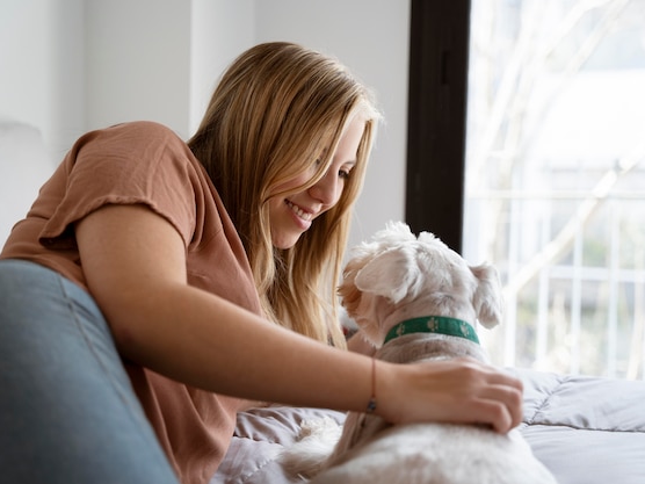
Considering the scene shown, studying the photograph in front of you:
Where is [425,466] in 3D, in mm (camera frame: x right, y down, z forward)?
(110, 239, 874)

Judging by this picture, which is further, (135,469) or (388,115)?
(388,115)

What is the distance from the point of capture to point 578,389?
6.45ft

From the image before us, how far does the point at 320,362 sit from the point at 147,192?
32cm

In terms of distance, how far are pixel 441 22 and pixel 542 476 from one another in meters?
2.59

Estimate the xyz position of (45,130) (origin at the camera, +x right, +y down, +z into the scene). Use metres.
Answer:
(-0.90, -0.36, 2.66)

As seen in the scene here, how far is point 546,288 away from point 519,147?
80cm

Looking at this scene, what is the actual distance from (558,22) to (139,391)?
346 centimetres

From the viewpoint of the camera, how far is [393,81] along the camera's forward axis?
3297mm

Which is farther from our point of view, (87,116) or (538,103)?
(538,103)

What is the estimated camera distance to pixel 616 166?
410cm

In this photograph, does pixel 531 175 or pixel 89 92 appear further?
pixel 531 175

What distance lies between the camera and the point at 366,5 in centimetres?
331

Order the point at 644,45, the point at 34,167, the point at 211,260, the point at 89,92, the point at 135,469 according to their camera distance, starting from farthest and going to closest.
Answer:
the point at 644,45, the point at 89,92, the point at 34,167, the point at 211,260, the point at 135,469

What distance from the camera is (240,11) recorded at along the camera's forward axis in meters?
3.33

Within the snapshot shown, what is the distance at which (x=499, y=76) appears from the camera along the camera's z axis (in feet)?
13.4

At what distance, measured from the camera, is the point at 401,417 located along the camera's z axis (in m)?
0.97

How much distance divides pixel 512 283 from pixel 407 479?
3647 mm

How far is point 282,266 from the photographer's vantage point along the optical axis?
6.09ft

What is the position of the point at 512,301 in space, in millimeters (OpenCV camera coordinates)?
(1017, 317, 4388)

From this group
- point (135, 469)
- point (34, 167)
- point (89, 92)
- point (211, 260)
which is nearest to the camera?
point (135, 469)

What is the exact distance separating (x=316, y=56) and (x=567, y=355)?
3.30m

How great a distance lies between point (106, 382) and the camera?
0.85 metres
